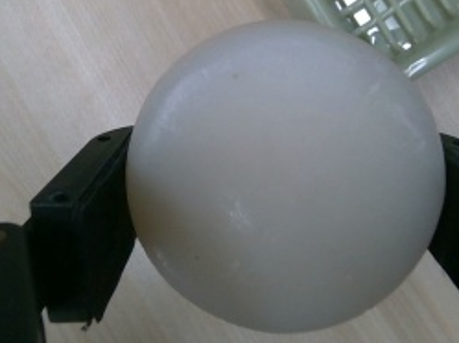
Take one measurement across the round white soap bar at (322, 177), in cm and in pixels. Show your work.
Physical span ≈ 6.3 cm
Opposite edges: (128, 177), (443, 177)
Apparent span = 443 − 128 = 315 px
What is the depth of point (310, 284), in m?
0.076
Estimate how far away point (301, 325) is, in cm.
7.9
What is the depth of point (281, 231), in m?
0.075
